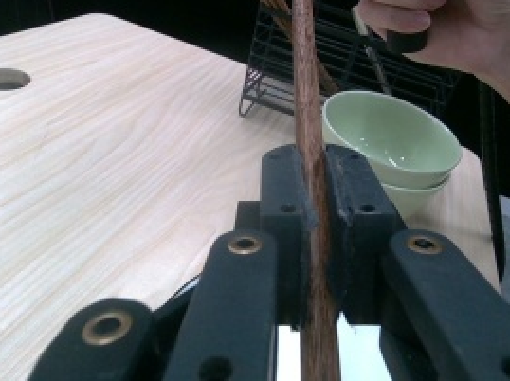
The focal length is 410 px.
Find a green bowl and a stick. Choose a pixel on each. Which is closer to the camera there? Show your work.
Green bowl: at (408, 146), depth: about 39.3 cm
Stick: at (319, 332), depth: about 8.1 cm
Depths: 8.1 < 39.3
Answer: stick
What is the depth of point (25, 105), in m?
0.396
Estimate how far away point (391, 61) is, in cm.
41.6
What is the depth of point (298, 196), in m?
0.084
